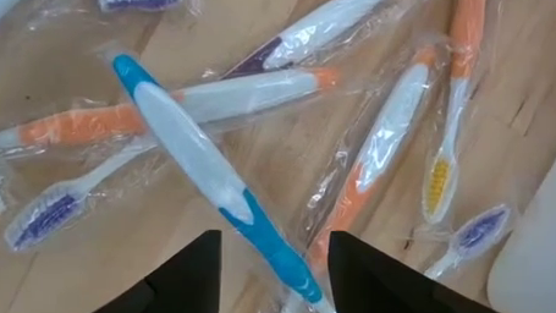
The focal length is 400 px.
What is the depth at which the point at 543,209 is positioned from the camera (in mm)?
199

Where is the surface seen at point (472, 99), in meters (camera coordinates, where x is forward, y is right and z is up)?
(0.194, 0.089, 0.026)

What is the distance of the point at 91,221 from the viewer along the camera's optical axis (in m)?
0.148

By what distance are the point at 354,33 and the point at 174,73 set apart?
7.7cm

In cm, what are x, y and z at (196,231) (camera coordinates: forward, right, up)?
(16.1, -3.4, -3.1)

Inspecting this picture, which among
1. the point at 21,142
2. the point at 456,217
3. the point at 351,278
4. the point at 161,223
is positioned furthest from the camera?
the point at 456,217

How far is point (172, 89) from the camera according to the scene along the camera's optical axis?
0.152 m

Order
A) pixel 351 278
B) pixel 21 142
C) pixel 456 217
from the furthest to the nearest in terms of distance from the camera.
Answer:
1. pixel 456 217
2. pixel 21 142
3. pixel 351 278

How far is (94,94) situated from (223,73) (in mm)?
49

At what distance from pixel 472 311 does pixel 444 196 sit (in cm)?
12.0

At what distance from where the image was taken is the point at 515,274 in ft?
0.641

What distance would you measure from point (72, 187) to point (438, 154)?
15.2 cm

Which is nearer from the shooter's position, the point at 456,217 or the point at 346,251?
the point at 346,251

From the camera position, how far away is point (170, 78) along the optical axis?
151 mm

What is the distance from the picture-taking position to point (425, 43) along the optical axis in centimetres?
18.3

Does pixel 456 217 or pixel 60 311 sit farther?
pixel 456 217

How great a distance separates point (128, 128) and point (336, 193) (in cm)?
9.2

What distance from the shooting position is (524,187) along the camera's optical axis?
0.209 metres

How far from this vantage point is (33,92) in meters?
0.137

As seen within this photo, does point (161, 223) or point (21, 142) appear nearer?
point (21, 142)

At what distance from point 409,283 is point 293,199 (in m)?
0.099

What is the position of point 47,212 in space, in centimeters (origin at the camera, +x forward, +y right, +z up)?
(13.1, -8.1, -1.9)

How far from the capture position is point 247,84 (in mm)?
148
